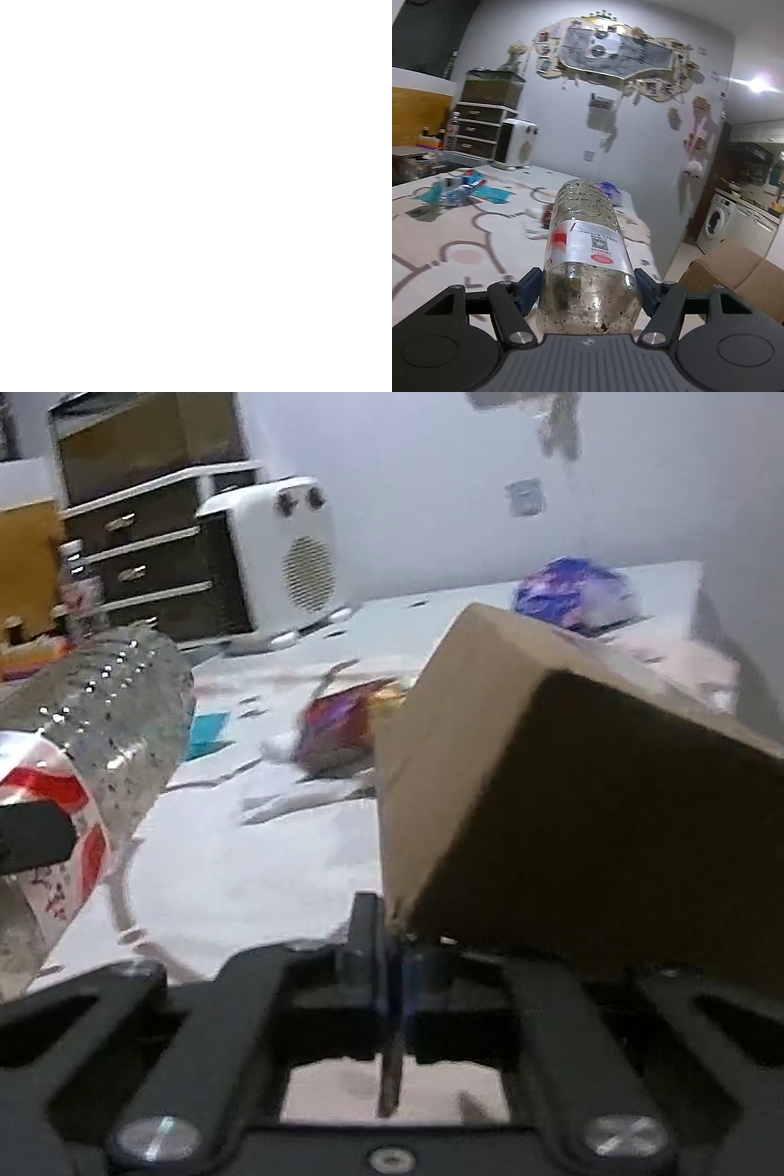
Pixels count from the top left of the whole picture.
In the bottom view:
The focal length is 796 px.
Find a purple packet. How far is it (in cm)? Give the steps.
Pixel: (568, 593)
Edges: (527, 577), (639, 616)
Size in pixels = sqrt((639 - 527)^2 + (616 - 577)^2) = 119 px
Actual size: about 13.4 cm
Depth = focal length * actual size / size in pixels = 796 * 13.4 / 119 = 89.6 cm
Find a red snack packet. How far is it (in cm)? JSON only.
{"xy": [344, 721], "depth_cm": 53.3}
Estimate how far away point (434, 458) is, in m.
1.273
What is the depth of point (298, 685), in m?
0.843
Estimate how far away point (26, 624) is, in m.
1.528
